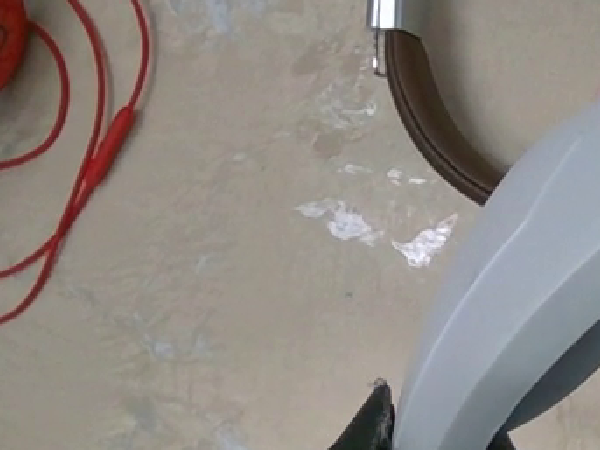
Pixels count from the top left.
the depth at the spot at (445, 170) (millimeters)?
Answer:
Close to 280 mm.
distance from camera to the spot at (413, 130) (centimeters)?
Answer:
Close to 28.5 cm.
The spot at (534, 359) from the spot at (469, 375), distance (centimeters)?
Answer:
It's about 0.8 cm.
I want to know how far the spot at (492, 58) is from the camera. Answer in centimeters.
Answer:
30.6 cm.
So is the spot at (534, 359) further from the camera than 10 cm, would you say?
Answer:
no
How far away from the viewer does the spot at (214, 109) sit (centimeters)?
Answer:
About 36.7 cm.
